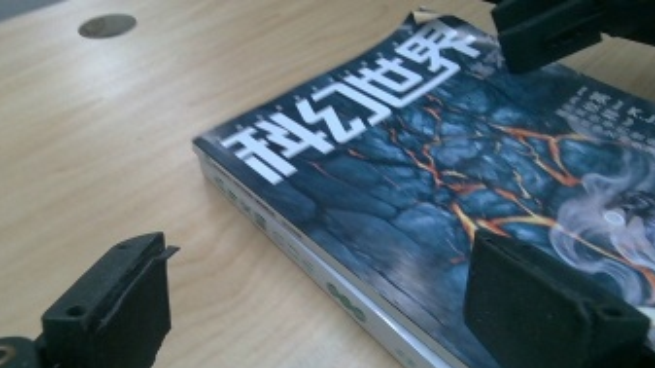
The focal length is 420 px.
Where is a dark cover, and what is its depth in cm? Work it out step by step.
Pixel: (422, 148)
Opposite edges: (350, 62), (647, 306)
Size in the image = √((647 − 350)² + (306 − 62)²) = 384 px
Physical size ≈ 18.5 cm
Depth = focal length × physical size ÷ size in the image = 420 × 18.5 ÷ 384 = 20.2 cm
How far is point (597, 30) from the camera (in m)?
0.20
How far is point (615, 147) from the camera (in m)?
0.19
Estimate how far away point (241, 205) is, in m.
0.20
